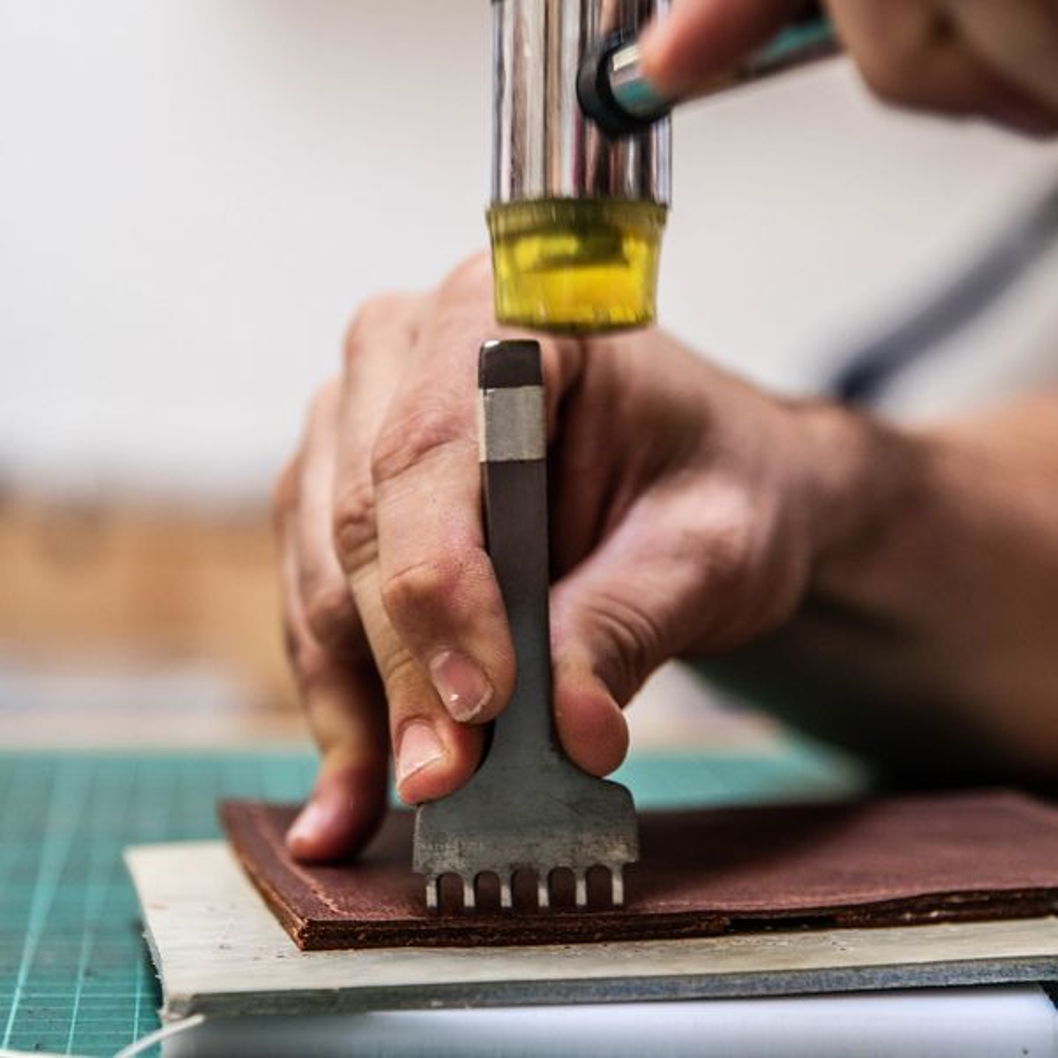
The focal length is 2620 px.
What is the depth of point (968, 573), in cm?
68.1
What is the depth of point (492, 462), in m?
0.476
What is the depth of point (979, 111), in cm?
49.2
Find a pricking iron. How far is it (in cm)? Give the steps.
Position in the image: (526, 748)
Edges: (510, 341), (531, 907)
Size in the image = √((531 − 510)² + (907 − 341)²) = 566 px
Real size ≈ 10.3 cm
Depth = focal length × real size / size in the image = 2620 × 10.3 / 566 = 47.7 cm
